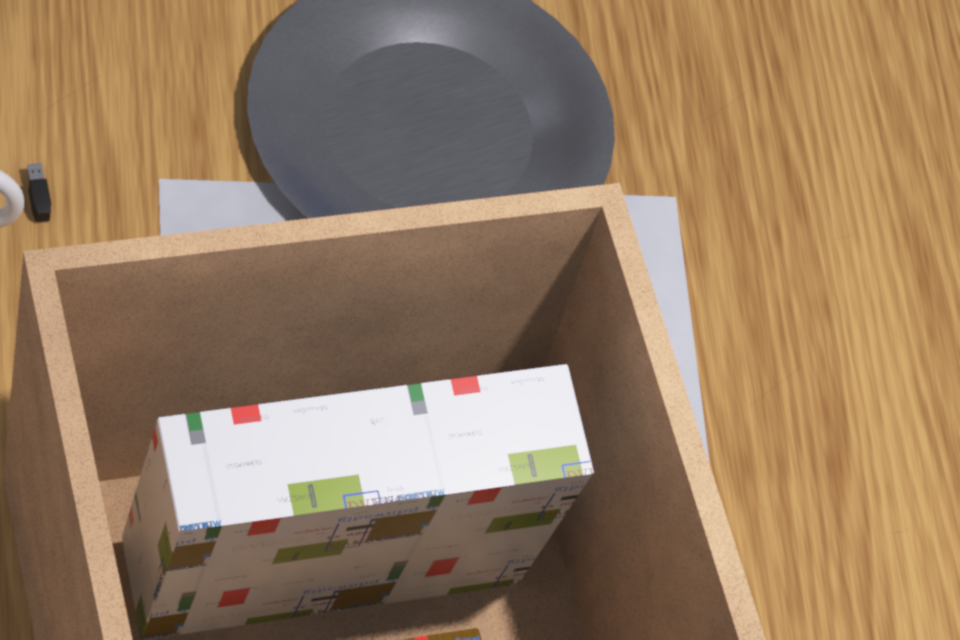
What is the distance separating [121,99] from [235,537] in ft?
1.301

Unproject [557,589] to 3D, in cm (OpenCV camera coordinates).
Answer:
(4.2, 14.5, 170.3)

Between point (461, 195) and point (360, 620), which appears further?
point (461, 195)

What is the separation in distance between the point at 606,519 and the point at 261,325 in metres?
0.205

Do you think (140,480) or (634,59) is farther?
(634,59)

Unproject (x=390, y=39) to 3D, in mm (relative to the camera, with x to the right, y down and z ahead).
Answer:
(-53, -166, 1878)

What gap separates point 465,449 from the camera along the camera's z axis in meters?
1.540

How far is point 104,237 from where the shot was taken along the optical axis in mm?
1777

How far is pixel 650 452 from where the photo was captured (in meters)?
1.548

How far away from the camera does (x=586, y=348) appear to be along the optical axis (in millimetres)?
1628

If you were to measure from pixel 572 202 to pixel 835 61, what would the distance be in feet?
1.354

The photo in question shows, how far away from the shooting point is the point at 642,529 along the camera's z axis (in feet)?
5.167

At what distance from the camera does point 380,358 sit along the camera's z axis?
1651 millimetres

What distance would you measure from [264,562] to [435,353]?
6.38 inches

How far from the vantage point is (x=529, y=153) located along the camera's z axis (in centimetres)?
185.3

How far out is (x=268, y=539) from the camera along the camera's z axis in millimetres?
1534

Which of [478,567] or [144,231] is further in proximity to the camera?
[144,231]
